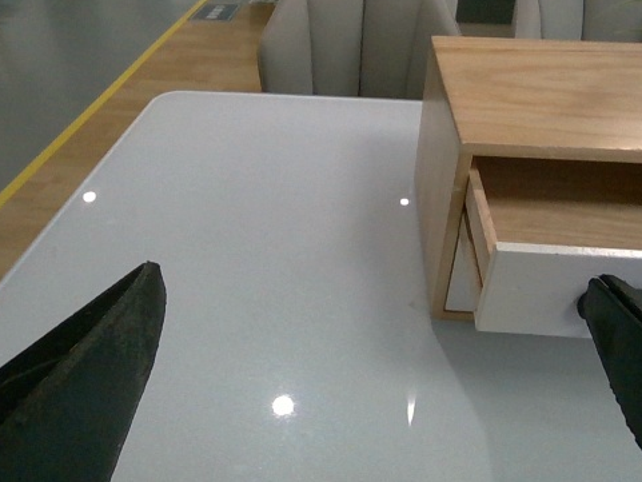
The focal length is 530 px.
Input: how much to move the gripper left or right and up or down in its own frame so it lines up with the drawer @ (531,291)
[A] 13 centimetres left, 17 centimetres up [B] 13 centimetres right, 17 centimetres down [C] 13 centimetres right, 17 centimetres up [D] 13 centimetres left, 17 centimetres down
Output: [B]
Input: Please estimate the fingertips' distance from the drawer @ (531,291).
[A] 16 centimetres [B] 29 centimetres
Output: [B]
